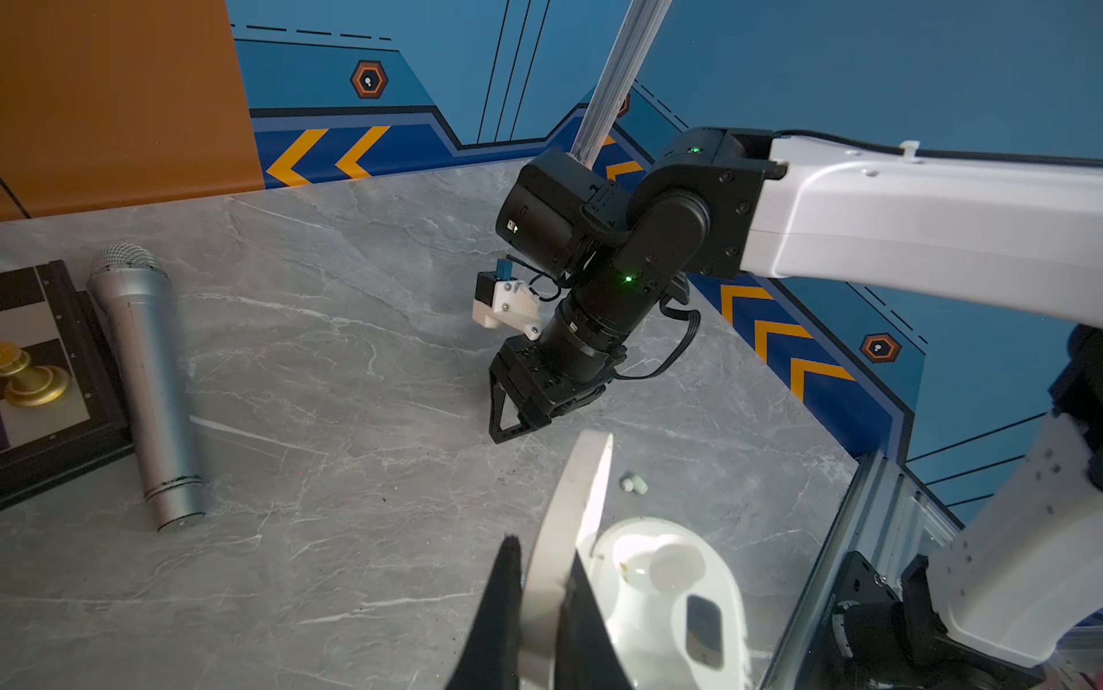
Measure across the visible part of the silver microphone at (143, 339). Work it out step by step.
True span ≈ 22.6 cm
Edges: (117, 244), (192, 515)
Span in the image = √((192 − 117)² + (515 − 244)²) = 281 px
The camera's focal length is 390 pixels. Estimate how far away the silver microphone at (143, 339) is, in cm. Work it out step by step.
Depth = focal length × true span ÷ span in the image = 390 × 22.6 ÷ 281 = 31.4 cm
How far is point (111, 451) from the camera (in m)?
0.282
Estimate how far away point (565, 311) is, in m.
0.299
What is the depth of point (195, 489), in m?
0.276
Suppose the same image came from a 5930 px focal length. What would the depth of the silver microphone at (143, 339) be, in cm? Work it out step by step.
Depth = focal length × true span ÷ span in the image = 5930 × 22.6 ÷ 281 = 476.9 cm
